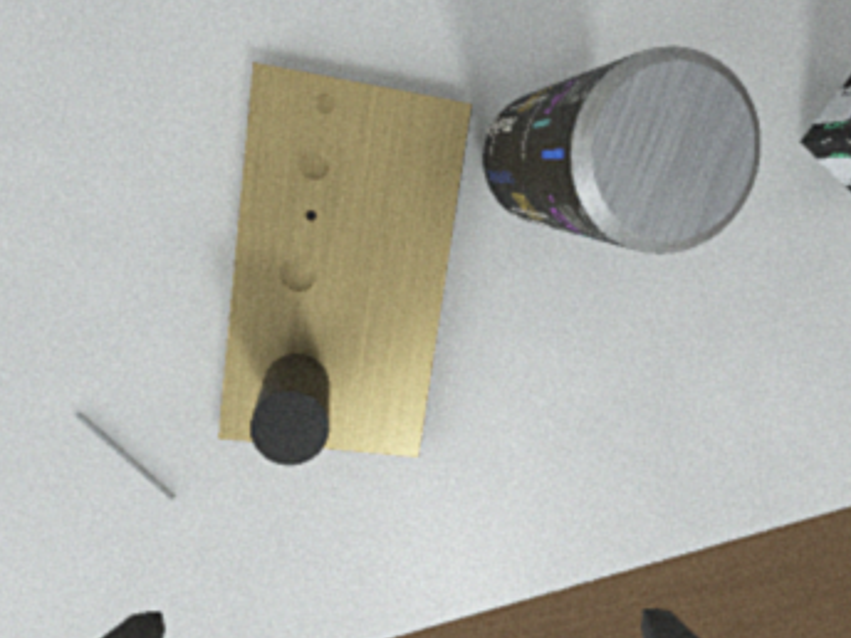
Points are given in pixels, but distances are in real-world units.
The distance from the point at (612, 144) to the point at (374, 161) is 5 inches.
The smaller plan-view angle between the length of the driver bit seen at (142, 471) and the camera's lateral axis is 49°.
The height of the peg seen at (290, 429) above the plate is 2 inches.
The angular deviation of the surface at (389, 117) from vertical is 90°.
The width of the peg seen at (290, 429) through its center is 1 inch.
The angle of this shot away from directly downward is 12°.
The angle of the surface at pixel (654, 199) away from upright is 90°.
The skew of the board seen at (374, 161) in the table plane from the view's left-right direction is 82°.
